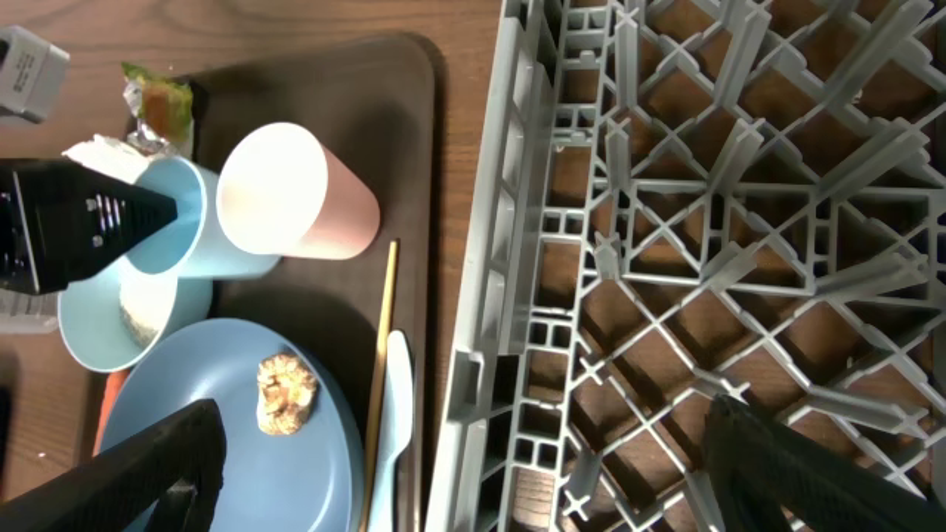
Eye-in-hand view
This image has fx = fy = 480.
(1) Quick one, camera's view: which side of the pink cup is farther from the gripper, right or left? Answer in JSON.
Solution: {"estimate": "left"}
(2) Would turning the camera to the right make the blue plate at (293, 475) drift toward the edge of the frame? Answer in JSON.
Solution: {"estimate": "yes"}
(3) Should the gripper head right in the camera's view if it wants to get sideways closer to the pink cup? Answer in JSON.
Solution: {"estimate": "no"}
